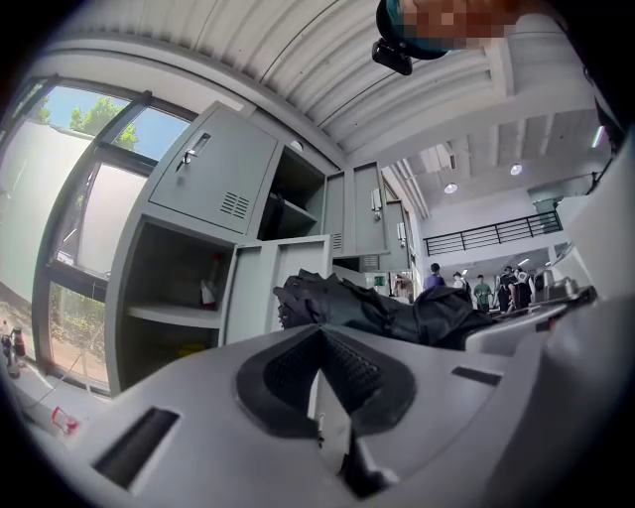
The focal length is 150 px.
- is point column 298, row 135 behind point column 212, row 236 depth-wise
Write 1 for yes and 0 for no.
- 1
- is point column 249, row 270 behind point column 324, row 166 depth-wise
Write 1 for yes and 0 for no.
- 0
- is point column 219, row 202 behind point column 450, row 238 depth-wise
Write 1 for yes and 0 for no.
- 0
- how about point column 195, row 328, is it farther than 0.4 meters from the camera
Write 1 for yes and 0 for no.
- 1
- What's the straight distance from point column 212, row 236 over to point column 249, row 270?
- 0.127 meters
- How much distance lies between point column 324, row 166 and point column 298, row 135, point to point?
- 0.410 meters
